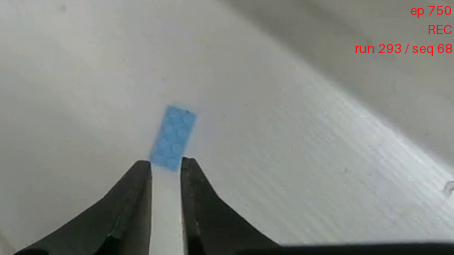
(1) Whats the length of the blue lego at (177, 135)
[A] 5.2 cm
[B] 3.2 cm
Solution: B
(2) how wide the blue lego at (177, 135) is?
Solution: 1.6 cm.
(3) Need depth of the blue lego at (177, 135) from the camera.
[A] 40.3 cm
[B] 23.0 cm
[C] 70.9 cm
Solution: B
